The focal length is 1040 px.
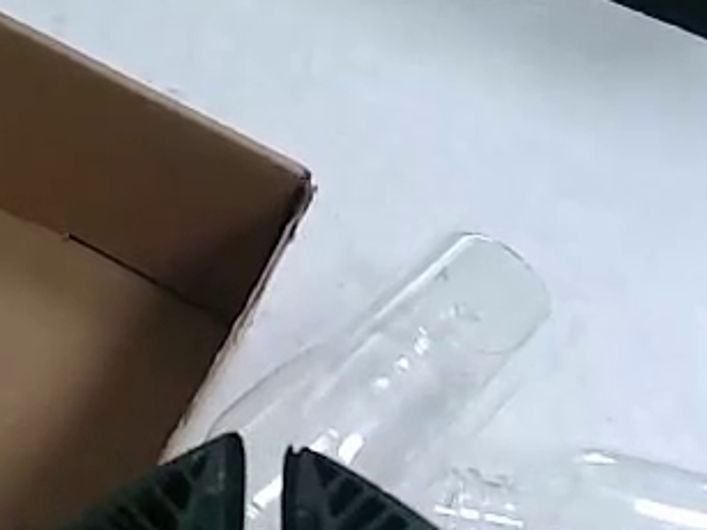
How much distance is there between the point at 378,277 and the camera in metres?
0.285

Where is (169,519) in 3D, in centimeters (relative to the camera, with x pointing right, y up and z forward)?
(-2.2, -3.1, 12.3)

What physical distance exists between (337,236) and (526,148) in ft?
0.296

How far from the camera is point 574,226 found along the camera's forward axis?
1.081 feet

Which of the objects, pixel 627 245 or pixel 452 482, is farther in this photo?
pixel 627 245

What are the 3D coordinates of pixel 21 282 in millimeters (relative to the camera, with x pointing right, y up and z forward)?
(-78, -4, 240)

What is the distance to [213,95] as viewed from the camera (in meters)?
0.314

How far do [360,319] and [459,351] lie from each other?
28mm

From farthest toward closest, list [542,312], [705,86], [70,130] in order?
[705,86] > [542,312] > [70,130]

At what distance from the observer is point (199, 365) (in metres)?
0.241

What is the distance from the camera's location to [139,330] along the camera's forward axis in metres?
0.242

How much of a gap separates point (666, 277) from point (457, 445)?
110mm

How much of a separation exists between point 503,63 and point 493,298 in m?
0.118

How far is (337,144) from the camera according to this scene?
1.044 feet

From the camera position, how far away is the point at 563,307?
0.302m

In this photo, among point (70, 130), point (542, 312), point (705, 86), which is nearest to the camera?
point (70, 130)

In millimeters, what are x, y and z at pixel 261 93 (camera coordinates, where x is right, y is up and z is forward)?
(-29, 53, 323)

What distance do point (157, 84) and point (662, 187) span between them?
0.173m

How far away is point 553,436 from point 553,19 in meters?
0.202

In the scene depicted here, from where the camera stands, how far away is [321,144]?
12.43 inches

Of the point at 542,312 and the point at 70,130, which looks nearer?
the point at 70,130

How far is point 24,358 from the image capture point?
227mm

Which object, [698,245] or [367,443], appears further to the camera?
[698,245]
